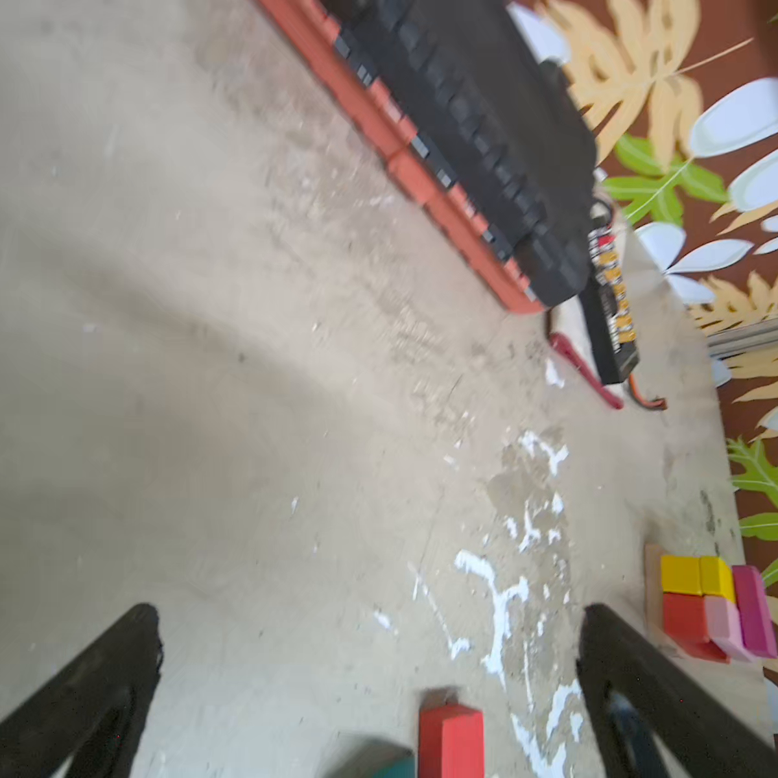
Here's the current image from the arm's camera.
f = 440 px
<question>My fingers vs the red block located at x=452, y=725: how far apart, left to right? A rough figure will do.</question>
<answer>4cm right.</answer>
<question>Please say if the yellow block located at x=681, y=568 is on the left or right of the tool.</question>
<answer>Right.</answer>
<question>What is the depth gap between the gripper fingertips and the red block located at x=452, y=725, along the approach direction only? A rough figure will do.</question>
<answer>5cm.</answer>
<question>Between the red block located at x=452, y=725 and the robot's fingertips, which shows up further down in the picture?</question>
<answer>The red block located at x=452, y=725.</answer>
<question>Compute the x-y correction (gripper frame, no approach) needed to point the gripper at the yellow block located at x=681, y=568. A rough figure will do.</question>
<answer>27cm right; 21cm down.</answer>
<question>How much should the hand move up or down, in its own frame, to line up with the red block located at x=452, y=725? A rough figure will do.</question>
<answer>13cm down.</answer>
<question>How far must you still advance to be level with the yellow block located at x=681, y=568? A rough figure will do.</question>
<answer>20cm.</answer>
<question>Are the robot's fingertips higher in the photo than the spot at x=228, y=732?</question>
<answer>Yes.</answer>
